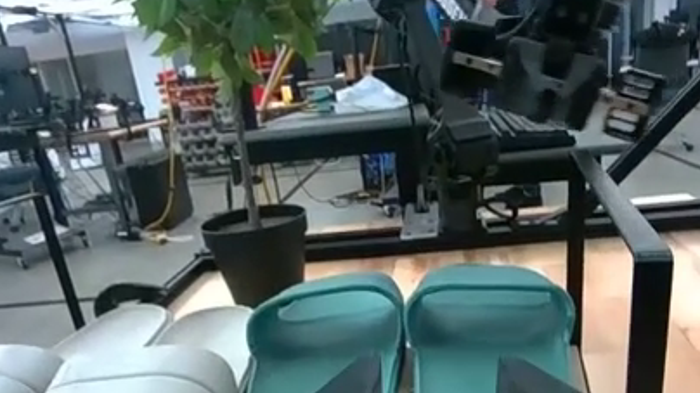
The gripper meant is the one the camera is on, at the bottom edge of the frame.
Along the approach vector, what's the offset from the TCP to the teal slide seen at <491, 312>?
[a] 44.0 cm
[b] 22.2 cm
b
Exercise: find the lateral displacement from the fingertips to the teal slide seen at <491, 312>.
[a] left 5.2 cm
[b] right 5.2 cm
b
